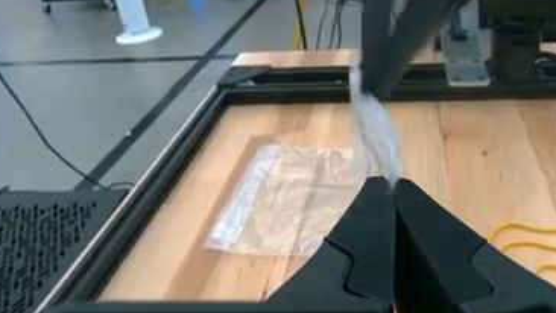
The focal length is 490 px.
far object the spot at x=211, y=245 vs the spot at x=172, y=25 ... the spot at x=172, y=25
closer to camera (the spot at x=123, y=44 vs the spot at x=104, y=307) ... the spot at x=104, y=307
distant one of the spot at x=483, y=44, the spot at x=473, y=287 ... the spot at x=483, y=44
